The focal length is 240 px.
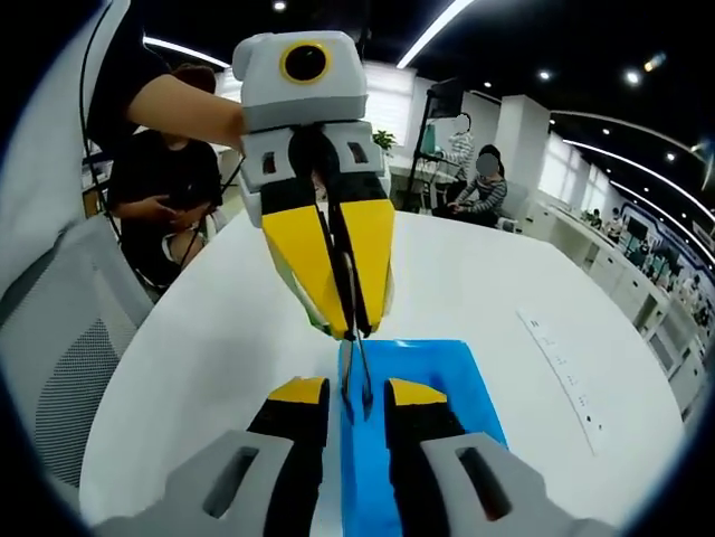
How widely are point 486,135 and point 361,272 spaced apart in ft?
16.366

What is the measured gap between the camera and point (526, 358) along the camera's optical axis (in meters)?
0.253

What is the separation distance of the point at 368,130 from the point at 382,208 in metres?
0.073

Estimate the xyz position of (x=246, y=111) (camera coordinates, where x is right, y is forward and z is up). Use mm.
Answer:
(-66, 103, 95)

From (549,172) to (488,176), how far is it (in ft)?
11.346

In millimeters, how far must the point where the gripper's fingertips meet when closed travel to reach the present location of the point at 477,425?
117

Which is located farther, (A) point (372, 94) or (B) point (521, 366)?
(A) point (372, 94)

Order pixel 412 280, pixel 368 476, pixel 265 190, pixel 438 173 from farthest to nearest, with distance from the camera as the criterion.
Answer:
pixel 438 173 → pixel 412 280 → pixel 368 476 → pixel 265 190

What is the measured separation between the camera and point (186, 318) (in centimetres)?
23.6

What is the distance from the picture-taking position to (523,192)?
1.728 m

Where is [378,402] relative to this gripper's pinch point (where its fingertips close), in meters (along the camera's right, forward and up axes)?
(0.014, 0.069, -0.057)

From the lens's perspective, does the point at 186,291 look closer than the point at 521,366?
No

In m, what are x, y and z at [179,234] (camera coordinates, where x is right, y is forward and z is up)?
(-0.655, 0.673, 0.142)

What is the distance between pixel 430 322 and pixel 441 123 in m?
1.783

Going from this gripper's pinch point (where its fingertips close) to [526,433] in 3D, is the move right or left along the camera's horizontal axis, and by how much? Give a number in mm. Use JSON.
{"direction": "right", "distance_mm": 175}

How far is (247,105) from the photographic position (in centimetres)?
10.0

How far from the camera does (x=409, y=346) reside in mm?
199

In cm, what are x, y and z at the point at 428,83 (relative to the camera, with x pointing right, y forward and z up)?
(127.5, 314.2, 346.6)

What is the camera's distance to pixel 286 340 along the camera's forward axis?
0.800 ft

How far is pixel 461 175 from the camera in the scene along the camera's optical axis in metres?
2.084

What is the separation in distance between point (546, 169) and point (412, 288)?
5270 mm

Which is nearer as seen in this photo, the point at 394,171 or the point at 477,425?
the point at 477,425

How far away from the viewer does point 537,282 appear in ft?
1.480

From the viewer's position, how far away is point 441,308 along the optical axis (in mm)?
330

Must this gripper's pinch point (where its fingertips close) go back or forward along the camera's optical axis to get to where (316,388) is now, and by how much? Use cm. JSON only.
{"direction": "back", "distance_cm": 3.4}

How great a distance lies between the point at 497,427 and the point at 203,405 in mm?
249

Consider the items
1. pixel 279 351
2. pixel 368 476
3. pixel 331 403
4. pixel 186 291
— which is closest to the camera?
pixel 368 476
